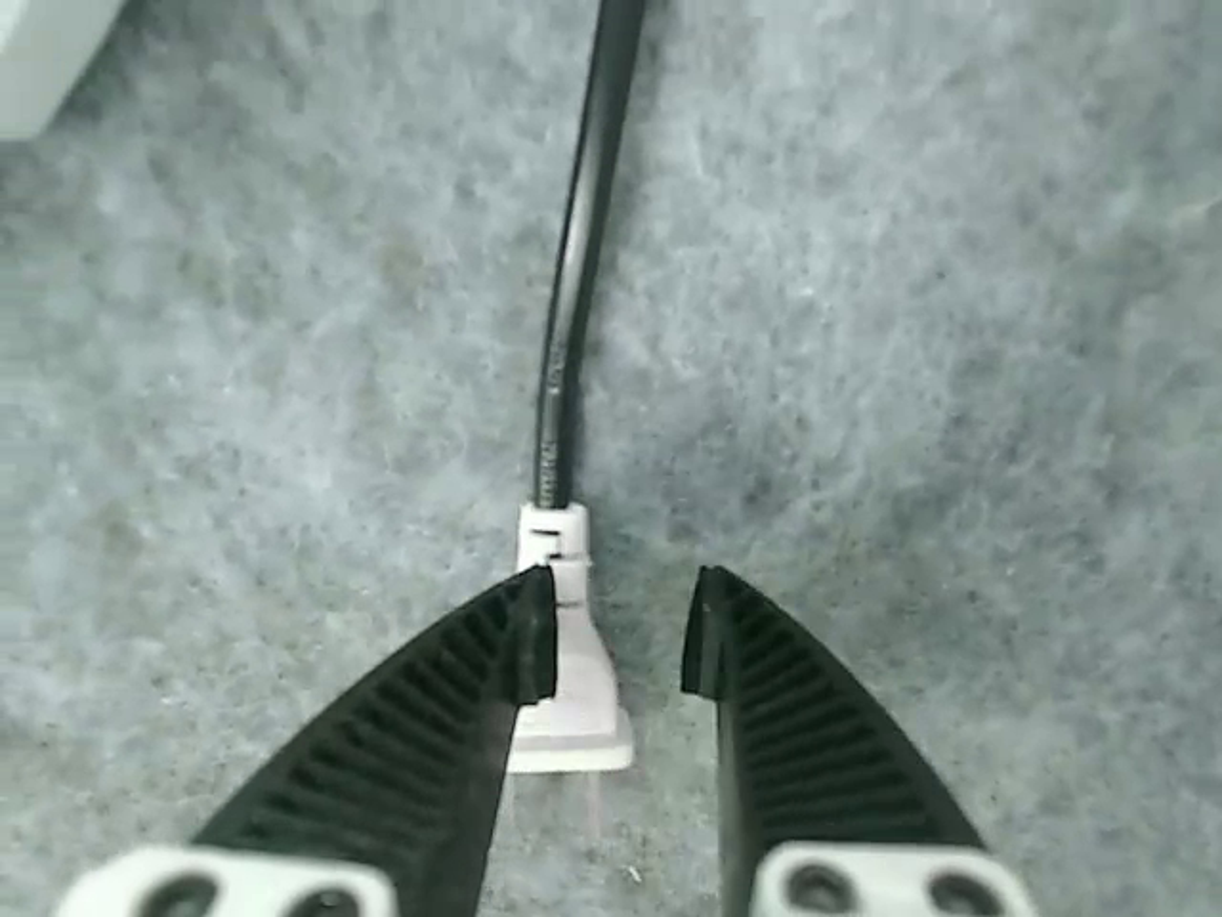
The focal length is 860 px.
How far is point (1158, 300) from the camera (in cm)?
12.5
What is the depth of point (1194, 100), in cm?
11.6
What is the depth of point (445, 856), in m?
0.082
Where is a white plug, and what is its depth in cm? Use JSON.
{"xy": [579, 730], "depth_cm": 13.5}
